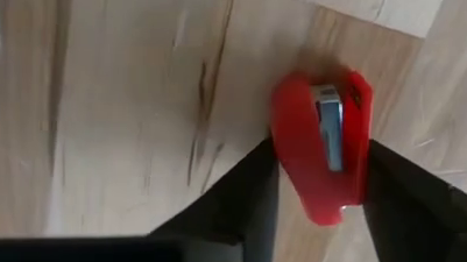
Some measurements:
The width across the red stapler works out to 0.02m.
The physical length of the red stapler comes to roughly 0.04m.
From where the picture was taken, the red stapler is about 0.09m away.
